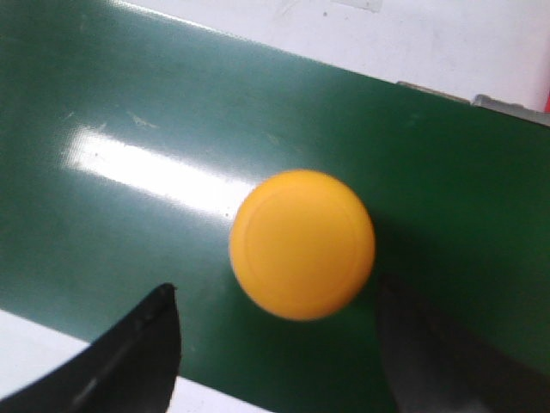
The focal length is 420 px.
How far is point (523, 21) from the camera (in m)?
0.250
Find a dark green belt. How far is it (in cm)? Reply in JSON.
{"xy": [130, 103], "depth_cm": 18.8}
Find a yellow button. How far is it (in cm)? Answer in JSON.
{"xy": [303, 243], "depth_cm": 11.2}
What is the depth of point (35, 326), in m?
0.256
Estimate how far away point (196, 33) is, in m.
0.187
